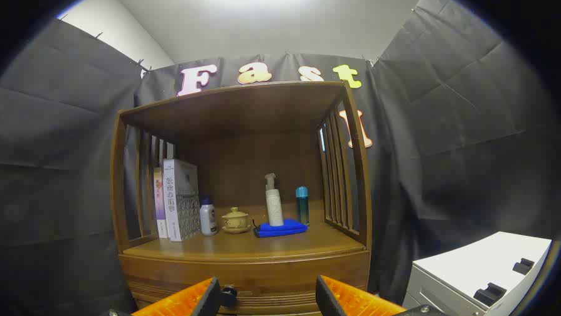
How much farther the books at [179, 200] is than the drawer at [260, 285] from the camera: 0.188 m.
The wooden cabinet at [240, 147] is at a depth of 0.729 m.
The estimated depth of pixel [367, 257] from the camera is 0.313 m.
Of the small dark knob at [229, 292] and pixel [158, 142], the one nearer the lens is the small dark knob at [229, 292].
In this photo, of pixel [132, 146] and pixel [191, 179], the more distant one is pixel [132, 146].
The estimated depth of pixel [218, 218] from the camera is 0.659 m.
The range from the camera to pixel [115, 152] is 0.364 m.
